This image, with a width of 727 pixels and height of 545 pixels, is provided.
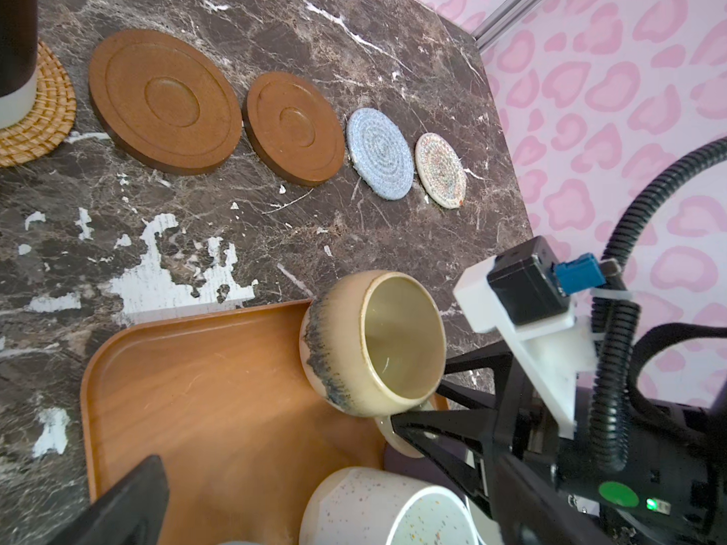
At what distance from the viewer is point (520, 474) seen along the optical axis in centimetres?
8.8

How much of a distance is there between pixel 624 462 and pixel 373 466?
0.187 metres

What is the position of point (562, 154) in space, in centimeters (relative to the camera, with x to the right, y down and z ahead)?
(36.7, -20.7, 68.5)

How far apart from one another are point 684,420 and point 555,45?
2.329ft

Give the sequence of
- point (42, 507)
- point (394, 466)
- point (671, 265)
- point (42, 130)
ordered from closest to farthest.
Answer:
point (42, 507), point (42, 130), point (394, 466), point (671, 265)

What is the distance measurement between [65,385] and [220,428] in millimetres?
95

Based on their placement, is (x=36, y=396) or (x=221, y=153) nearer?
(x=36, y=396)

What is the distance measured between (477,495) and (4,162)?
33.8 centimetres

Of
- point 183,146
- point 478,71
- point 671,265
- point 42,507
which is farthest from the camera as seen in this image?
point 478,71

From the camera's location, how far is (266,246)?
28.3cm

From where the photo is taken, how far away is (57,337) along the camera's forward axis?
0.576ft

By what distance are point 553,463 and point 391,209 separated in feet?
0.944

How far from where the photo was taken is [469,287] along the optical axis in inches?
7.44

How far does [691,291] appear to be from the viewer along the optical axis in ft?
1.889

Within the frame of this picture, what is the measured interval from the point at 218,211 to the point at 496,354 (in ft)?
0.761

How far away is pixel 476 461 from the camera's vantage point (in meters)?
0.222

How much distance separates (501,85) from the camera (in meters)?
0.758

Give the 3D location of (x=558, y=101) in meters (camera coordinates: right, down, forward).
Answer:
(0.359, -0.299, 0.688)

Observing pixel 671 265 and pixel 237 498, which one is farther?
pixel 671 265

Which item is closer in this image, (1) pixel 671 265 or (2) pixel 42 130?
(2) pixel 42 130

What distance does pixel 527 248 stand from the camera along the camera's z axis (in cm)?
18.2

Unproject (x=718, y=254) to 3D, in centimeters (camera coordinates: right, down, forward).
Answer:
(51.2, -2.3, 55.5)

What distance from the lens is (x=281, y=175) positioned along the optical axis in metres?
0.309
